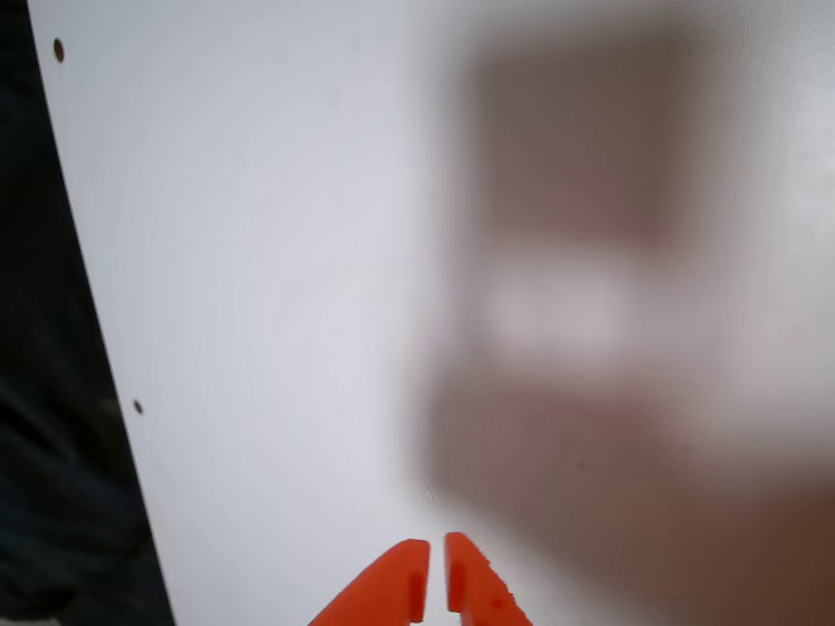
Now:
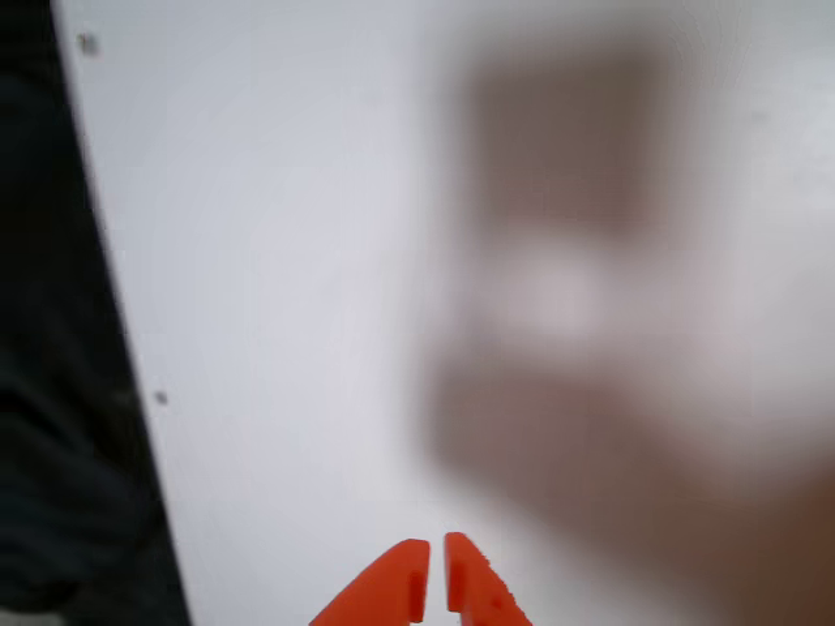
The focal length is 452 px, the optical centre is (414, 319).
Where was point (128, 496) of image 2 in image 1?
[117, 504]
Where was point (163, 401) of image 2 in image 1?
[139, 409]
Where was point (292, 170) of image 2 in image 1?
[250, 173]
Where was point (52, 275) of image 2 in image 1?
[36, 283]
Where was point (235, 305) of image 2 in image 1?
[202, 313]
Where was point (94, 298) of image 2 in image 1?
[79, 305]
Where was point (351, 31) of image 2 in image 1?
[300, 29]
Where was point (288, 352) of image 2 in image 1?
[255, 361]
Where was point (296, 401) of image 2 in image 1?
[265, 410]
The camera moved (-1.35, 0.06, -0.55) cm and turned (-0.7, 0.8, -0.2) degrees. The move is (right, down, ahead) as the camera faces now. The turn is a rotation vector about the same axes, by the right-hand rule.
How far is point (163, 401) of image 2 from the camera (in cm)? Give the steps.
Same point in image 1: (139, 409)
Lens distortion: small
With the camera's turn undone = (139, 409) rotated by (0.7, -0.8, 0.2) degrees = (131, 403)
Parallax in x = 131 - 163 = -32 px
Pixels from centre = 131 - 414 = -283 px
Depth = (focal length * move right - pixels from centre * move ahead) / parallax = (452 * (-1.35) - (-283) * (-0.55)) / (-32) = (-610.2 - 155.65) / (-32) = -765.85 / (-32) = 23.9 cm
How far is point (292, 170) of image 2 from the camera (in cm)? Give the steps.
Same point in image 1: (250, 173)
Lens distortion: small
With the camera's turn undone = (250, 173) rotated by (0.7, -0.8, 0.2) degrees = (243, 166)
Parallax in x = 243 - 292 = -49 px
Pixels from centre = 243 - 414 = -171 px
Depth = (focal length * move right - pixels from centre * move ahead) / parallax = (452 * (-1.35) - (-171) * (-0.55)) / (-49) = (-610.2 - 94.05) / (-49) = -704.25 / (-49) = 14.4 cm
